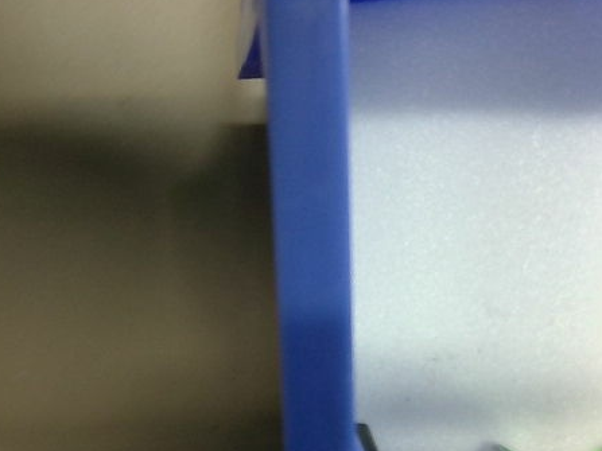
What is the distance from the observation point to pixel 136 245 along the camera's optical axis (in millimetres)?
279

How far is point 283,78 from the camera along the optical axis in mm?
98

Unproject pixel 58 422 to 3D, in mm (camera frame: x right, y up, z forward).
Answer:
(-112, -91, 279)

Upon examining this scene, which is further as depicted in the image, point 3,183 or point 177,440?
point 177,440

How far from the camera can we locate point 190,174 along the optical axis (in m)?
0.281

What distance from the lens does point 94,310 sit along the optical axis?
27.8cm

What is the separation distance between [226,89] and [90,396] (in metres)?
0.154

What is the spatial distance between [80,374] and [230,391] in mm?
70

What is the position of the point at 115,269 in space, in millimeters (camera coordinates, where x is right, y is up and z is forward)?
(-84, -20, 278)

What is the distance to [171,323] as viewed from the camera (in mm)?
285

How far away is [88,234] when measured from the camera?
275mm

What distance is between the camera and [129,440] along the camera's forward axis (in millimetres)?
286

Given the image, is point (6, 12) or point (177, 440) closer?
point (6, 12)

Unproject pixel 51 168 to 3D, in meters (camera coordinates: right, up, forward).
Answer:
(-0.109, 0.025, 0.270)

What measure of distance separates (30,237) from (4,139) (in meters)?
0.044

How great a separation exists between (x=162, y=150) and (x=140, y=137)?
0.011m

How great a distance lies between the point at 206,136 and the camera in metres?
0.281

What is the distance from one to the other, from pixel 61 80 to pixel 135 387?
0.142 m

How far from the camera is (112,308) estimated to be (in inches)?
11.00

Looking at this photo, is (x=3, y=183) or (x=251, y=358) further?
(x=251, y=358)

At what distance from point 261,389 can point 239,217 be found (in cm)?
8.3
